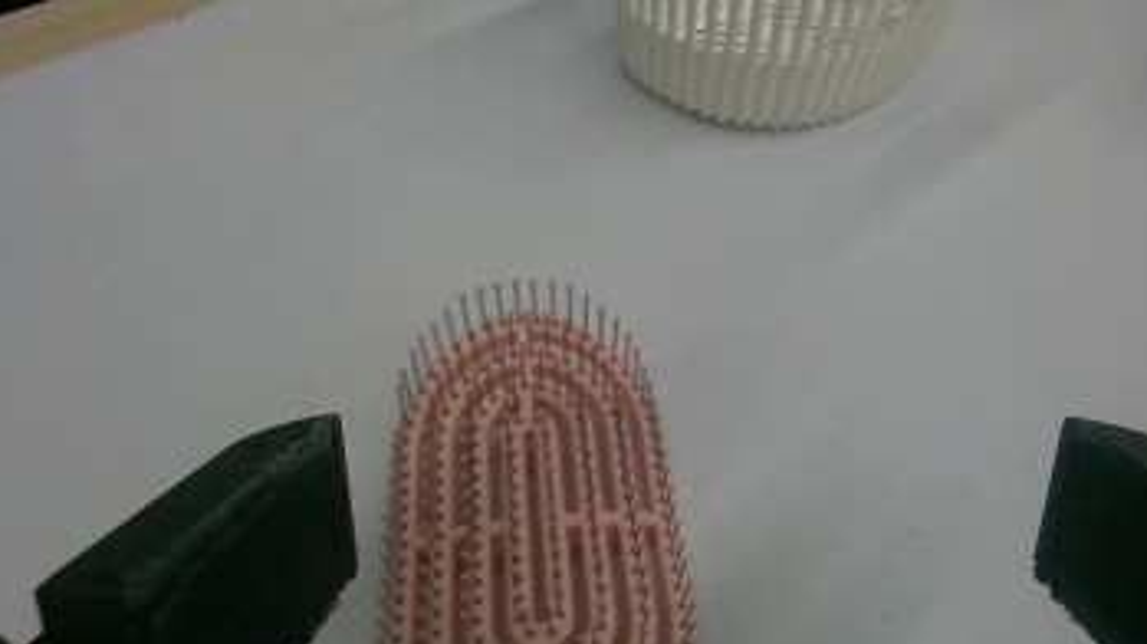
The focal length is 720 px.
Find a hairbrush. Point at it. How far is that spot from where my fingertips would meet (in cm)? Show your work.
Where the fingertips would meet: pixel (692, 442), depth ≈ 11.4 cm
Hairbrush: pixel (540, 596), depth ≈ 17.2 cm
Ahead = object depth - fingertip depth = 17.2 - 11.4 = 5.8 cm
Right of the fingertips ≈ -3.1 cm
Down from the fingertips ≈ 4.1 cm
Total distance = √(ahead² + right² + down²) = √(5.8² + (-3.1)² + 4.1²) = 7.7 cm
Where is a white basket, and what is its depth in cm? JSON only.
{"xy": [767, 64], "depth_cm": 25.5}
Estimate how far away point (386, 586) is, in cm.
18.3
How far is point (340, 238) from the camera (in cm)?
24.8
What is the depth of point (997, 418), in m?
0.217
